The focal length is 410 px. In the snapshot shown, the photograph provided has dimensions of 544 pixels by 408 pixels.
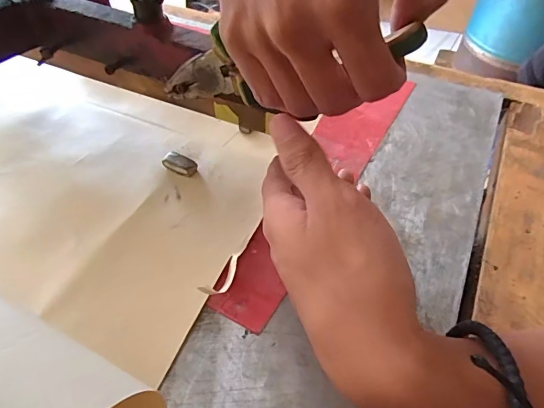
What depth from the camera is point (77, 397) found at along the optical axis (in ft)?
0.46

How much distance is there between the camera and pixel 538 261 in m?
0.28

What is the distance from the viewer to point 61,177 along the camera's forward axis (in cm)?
31.9

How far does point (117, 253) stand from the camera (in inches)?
10.56

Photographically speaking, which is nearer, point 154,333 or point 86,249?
point 154,333

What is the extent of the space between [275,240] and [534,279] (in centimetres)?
18.3

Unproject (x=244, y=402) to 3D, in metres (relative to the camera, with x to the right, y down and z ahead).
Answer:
(-0.015, 0.102, 0.210)

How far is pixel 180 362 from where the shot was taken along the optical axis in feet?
0.73

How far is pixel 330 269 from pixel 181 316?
0.372 feet

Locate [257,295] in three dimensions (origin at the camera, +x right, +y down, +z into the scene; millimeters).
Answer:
(-9, 56, 250)

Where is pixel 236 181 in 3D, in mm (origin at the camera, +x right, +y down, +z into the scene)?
(-28, -17, 313)

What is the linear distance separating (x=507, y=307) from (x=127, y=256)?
24.0 centimetres

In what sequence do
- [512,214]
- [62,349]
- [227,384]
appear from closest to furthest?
[62,349] < [227,384] < [512,214]

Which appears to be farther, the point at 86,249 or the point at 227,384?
the point at 86,249

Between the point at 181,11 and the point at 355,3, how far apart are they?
43.6cm

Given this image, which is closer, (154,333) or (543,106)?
(154,333)

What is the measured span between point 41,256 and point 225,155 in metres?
0.15

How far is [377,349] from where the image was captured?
0.15 meters

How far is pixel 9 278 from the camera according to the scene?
0.25 m

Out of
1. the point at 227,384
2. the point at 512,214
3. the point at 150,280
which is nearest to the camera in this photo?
the point at 227,384

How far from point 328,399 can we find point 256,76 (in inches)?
6.70

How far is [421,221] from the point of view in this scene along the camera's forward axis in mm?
295

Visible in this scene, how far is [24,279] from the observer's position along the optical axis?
0.828 feet
